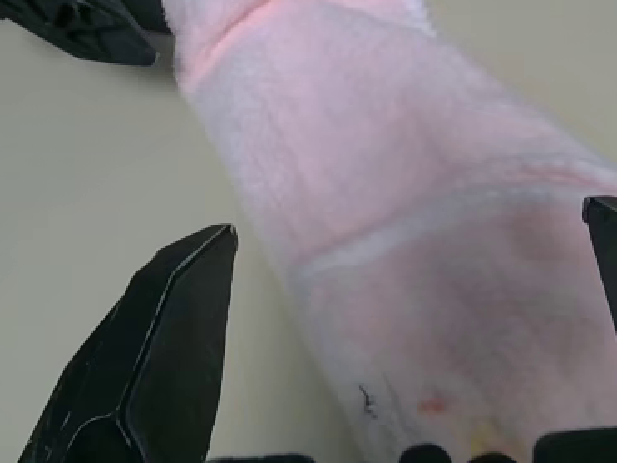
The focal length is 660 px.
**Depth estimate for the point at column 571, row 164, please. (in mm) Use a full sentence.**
In this image, the depth of the point at column 571, row 164 is roughly 215 millimetres.

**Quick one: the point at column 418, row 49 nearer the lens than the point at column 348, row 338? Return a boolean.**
false

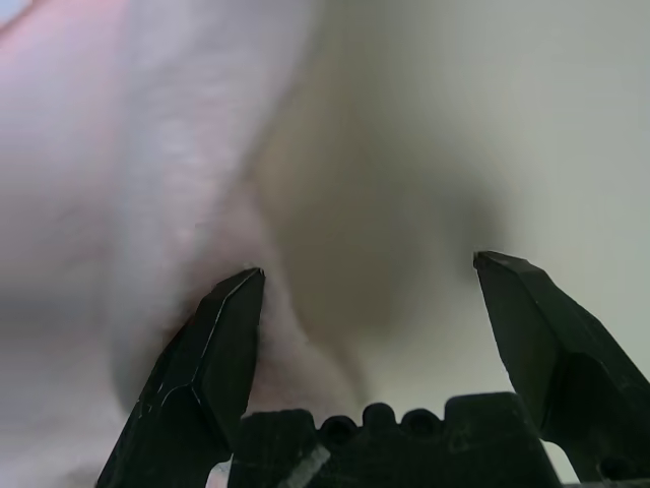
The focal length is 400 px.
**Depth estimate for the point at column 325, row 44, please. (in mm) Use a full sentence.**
In this image, the depth of the point at column 325, row 44 is roughly 122 millimetres.

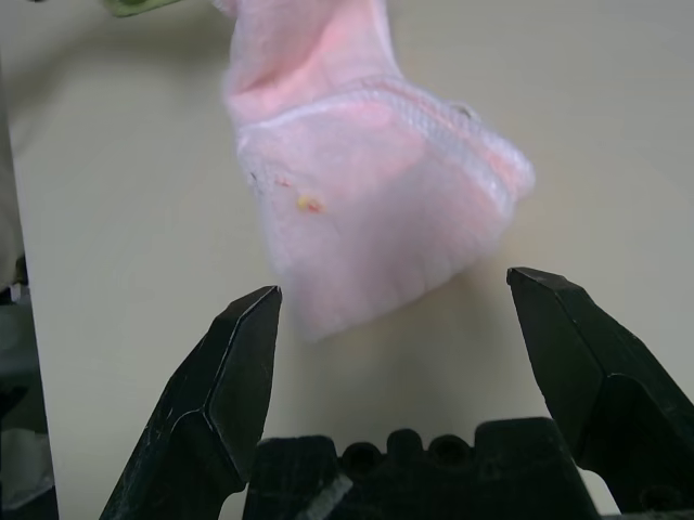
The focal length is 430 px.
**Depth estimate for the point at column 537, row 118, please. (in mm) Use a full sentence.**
In this image, the depth of the point at column 537, row 118 is roughly 243 millimetres.

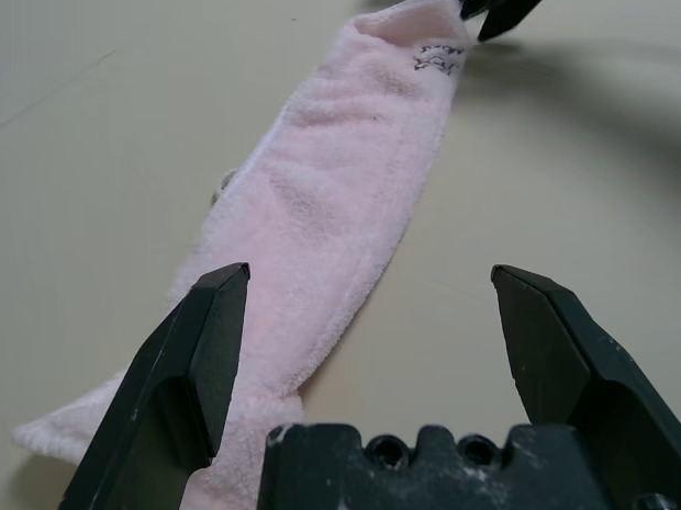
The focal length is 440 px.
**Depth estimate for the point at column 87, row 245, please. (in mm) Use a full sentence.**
In this image, the depth of the point at column 87, row 245 is roughly 286 millimetres.

